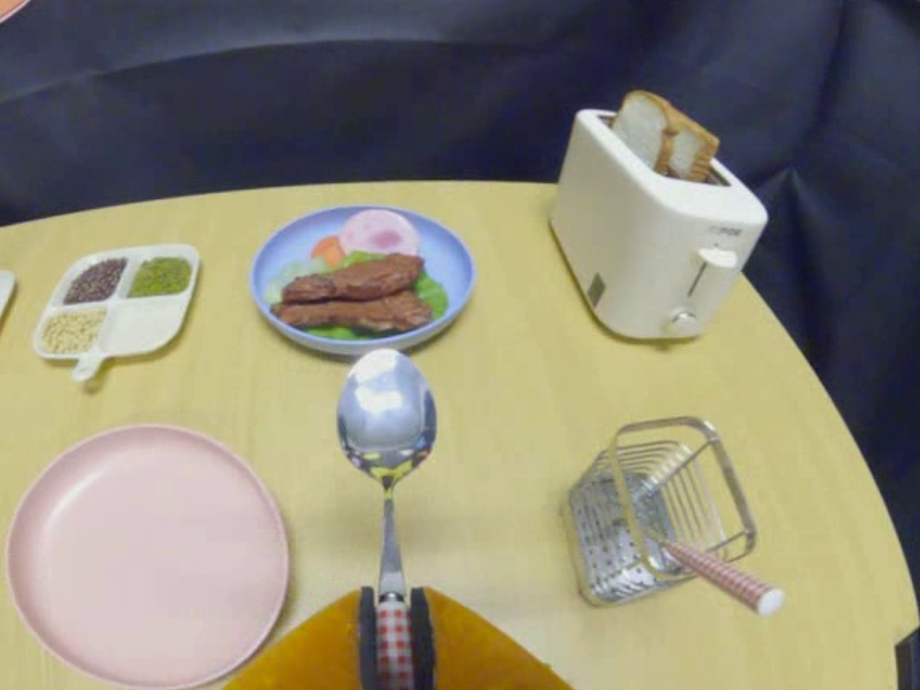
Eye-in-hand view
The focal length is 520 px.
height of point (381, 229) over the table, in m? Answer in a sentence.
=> Point (381, 229) is 0.027 m above the table.
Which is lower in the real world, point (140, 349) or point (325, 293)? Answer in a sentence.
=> The one that's lower is point (140, 349).
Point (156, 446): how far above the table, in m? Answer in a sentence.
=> Relative to the table, the height of point (156, 446) is 0.016 m.
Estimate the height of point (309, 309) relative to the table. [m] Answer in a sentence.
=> Measured up from the table, point (309, 309) is at 0.030 m.
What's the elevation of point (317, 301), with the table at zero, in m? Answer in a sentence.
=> Point (317, 301) is 0.029 m above the table.
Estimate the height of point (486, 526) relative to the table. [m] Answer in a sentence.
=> Point (486, 526) is 0.000 m above the table.
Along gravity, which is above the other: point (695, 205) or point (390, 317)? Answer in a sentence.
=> The one that's higher is point (695, 205).
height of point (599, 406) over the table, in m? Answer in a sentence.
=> Point (599, 406) is 0.000 m above the table.
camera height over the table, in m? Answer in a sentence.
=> The camera is 0.333 m above the table.
